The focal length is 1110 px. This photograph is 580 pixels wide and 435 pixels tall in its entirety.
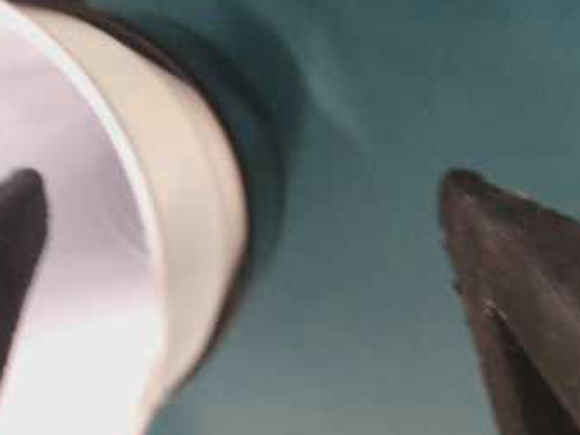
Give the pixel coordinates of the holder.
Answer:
[257,156]

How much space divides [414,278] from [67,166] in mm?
79

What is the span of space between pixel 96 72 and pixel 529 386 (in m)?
0.07

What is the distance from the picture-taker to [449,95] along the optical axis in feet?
0.78

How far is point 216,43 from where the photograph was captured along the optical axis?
240 mm

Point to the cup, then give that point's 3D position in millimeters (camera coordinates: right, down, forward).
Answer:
(74, 396), at (-38, 31, 194)

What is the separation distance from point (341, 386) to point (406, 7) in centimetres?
8.4

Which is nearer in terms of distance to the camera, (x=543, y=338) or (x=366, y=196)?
(x=543, y=338)

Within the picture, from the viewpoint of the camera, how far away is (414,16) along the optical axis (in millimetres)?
235

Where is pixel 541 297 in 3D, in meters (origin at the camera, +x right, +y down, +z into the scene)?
(0.025, 0.008, 0.111)

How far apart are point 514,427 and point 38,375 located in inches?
3.91

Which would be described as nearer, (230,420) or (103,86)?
(103,86)

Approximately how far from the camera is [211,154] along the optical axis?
0.587 ft

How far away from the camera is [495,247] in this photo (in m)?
0.13

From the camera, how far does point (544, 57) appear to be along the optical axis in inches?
9.17

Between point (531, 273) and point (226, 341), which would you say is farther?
point (226, 341)

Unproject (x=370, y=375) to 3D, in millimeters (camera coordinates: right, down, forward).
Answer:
(18, 35, 247)

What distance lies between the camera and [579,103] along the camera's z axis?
0.766ft

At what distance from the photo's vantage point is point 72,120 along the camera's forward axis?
0.21 m
